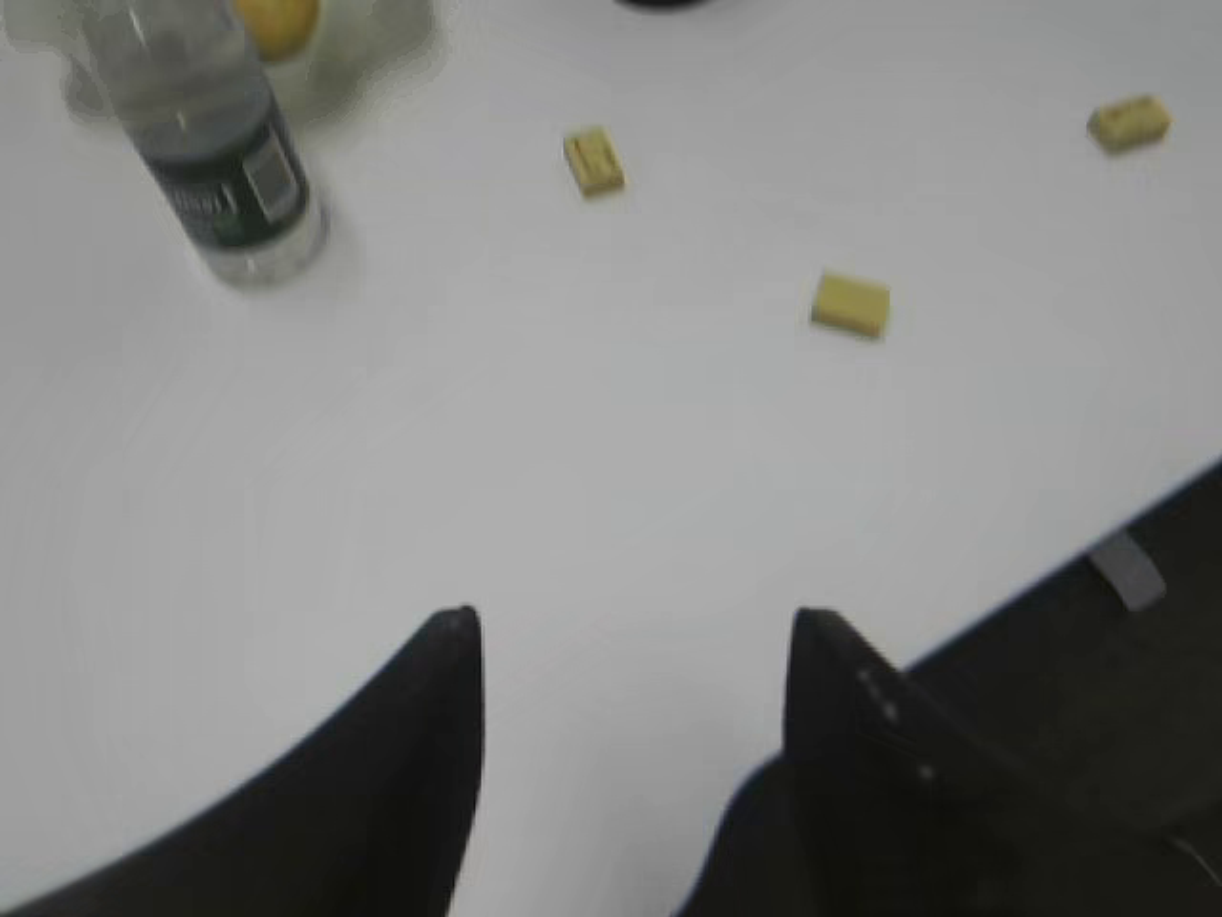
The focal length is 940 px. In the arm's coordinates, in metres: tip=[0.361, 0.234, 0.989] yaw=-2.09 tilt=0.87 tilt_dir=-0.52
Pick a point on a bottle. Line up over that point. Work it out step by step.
Bottle: at (212, 144)
Spot straight below the gripper: (617, 840)
Gap right in the image ≈ -0.159 m
Gap up in the image ≈ 0.241 m
Image right, in the arm's axes = (cos(yaw), sin(yaw)) = (cos(-2.09), sin(-2.09)) = (-0.496, -0.868)
Image up, in the arm's axes = (-sin(yaw), cos(yaw)) = (0.868, -0.496)
Move = gap right · image right + gap up · image up = -0.159 · (-0.496, -0.868) + 0.241 · (0.868, -0.496) = (0.288, 0.018) m
Target = tip + move = (0.361, 0.234) + (0.288, 0.018) = (0.649, 0.252) m
Distance to move = √(0.288² + 0.018²) = 0.289 m
Already lined up (within 0.02 m)? 0.289 ≥ 0.02, so no
